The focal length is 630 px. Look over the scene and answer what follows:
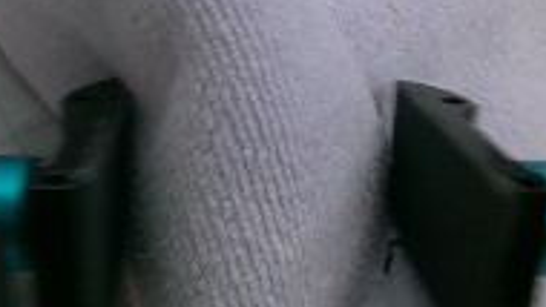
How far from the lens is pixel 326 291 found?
0.083 m

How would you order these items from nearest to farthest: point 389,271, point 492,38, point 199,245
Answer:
point 199,245 < point 389,271 < point 492,38

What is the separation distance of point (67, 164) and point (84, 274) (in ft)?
0.039

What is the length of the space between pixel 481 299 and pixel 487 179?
1.5 cm

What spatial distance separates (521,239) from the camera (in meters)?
0.075

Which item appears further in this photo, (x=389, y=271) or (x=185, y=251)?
(x=389, y=271)

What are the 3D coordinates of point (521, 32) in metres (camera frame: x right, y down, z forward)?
(0.069, -0.034, 0.180)

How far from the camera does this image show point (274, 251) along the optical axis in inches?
3.09

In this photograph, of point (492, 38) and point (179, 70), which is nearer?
point (179, 70)

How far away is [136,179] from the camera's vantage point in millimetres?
81

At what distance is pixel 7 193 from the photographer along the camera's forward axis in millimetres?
66

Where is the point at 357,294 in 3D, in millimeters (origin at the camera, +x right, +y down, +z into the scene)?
(11, 19, 90)

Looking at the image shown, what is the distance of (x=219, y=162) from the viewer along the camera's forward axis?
0.077 metres

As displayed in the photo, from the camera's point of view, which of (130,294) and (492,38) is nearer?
(130,294)

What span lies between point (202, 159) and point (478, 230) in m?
0.035

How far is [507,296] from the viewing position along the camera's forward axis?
7.8cm

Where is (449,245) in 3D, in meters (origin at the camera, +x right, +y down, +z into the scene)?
(0.023, 0.012, 0.085)

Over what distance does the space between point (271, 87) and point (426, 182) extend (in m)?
0.026

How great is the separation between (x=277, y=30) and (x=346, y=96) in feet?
0.052

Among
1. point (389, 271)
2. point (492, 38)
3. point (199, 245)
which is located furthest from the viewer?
point (492, 38)

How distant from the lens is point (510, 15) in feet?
0.586

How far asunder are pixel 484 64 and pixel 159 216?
0.113m

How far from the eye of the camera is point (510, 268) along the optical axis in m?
0.076
